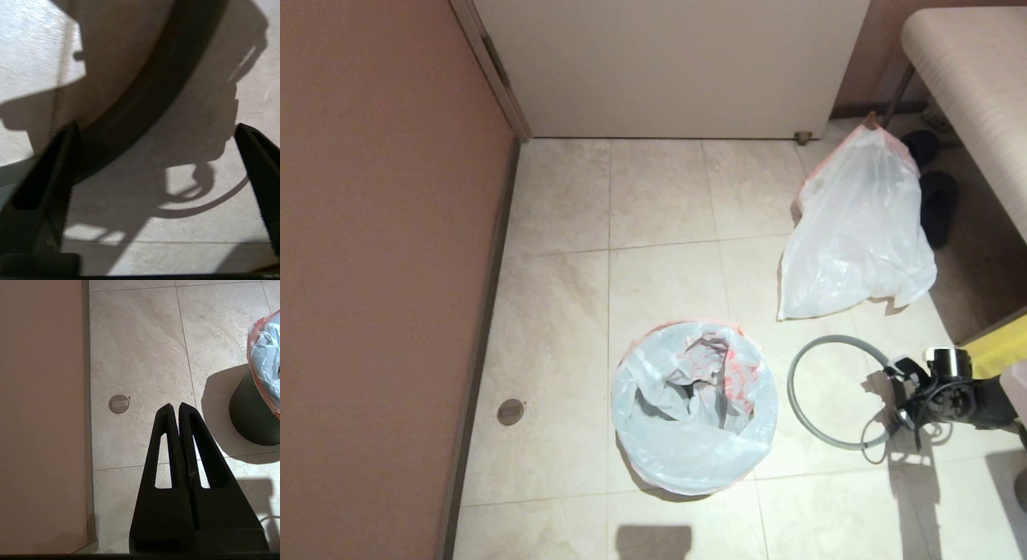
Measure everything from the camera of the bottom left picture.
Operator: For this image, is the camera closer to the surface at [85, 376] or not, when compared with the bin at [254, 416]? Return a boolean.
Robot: false
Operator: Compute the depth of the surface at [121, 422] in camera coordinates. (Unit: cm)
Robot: ~71.1 centimeters
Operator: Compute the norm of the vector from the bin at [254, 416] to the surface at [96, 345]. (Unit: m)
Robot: ~0.523 meters
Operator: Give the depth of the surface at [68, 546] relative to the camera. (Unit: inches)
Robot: ~18.1 inches
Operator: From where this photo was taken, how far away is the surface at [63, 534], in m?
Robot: ~0.442 meters
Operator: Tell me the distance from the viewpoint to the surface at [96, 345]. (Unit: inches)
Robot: ~32.0 inches
